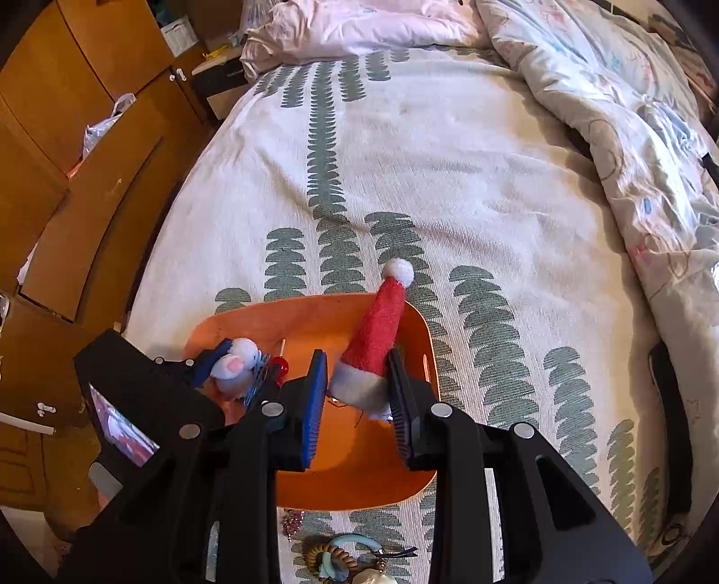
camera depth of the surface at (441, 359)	0.22 m
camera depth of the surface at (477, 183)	0.29 m
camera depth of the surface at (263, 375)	0.24 m
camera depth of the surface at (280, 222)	0.33 m
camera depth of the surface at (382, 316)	0.12 m
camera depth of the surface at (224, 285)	0.29 m
